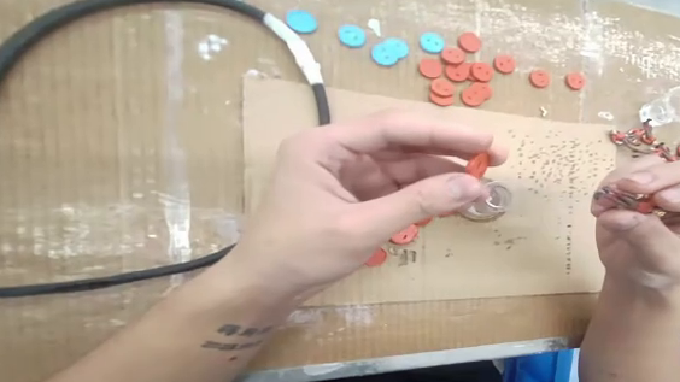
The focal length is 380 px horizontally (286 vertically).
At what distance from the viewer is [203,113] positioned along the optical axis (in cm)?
28.1

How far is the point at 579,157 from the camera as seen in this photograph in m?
0.28

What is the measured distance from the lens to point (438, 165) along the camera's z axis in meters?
0.18

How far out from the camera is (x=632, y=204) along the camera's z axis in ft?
0.42

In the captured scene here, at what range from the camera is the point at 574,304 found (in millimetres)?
268

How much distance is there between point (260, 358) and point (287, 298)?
4.76 inches

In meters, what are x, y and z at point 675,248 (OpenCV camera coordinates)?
(0.153, 0.032, 0.138)

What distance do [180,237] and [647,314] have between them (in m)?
0.31

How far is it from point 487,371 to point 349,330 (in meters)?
0.25

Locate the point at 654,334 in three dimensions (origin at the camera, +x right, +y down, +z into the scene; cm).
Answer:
(20.7, 12.5, 19.1)

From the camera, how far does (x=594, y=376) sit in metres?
0.23

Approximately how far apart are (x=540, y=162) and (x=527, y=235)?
0.261 ft

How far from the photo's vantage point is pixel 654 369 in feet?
0.66

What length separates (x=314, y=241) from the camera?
0.15 metres

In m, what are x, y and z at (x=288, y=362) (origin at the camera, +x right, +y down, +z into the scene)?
(-0.037, 0.156, 0.262)

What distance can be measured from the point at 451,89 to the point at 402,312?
220mm

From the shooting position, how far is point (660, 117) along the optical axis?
0.925ft

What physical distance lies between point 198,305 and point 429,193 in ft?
0.38
